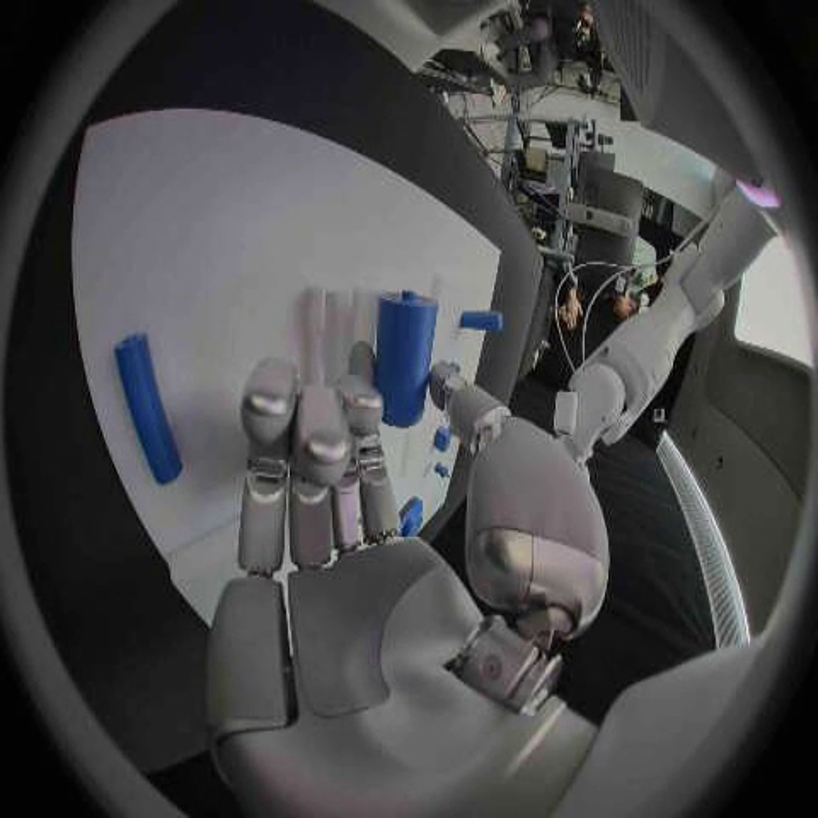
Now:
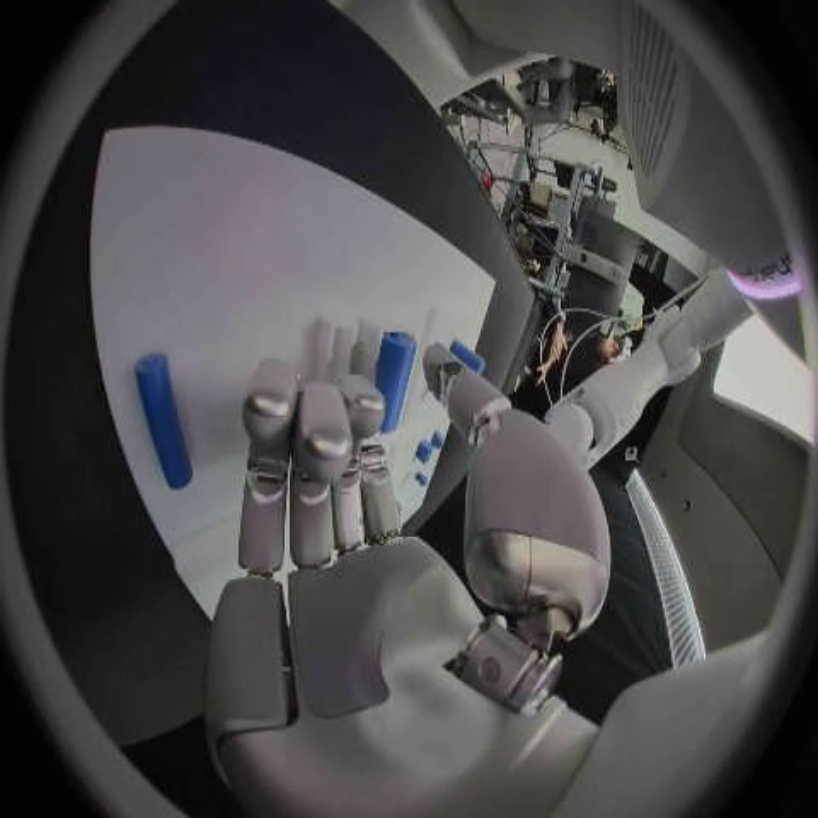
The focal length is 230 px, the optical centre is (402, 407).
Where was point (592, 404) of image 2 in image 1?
[619, 362]
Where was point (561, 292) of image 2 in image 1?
[570, 255]
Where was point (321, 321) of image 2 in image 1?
[311, 290]
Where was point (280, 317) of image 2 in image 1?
[267, 293]
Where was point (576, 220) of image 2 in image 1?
[577, 179]
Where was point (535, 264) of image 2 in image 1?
[541, 232]
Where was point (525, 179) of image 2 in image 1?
[519, 146]
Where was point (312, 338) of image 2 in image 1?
[305, 312]
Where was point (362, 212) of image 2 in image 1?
[344, 174]
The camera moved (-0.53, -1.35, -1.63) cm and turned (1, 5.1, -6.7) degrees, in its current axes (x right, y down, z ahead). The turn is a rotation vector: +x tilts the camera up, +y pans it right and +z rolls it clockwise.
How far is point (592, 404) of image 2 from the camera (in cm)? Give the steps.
Match in image 1: (619, 362)
Lens distortion: too large to triangulate
Estimated depth ≈ 32.2 cm
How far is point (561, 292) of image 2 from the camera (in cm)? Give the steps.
Match in image 1: (570, 255)
Lens distortion: too large to triangulate
Estimated depth ≈ 97.3 cm
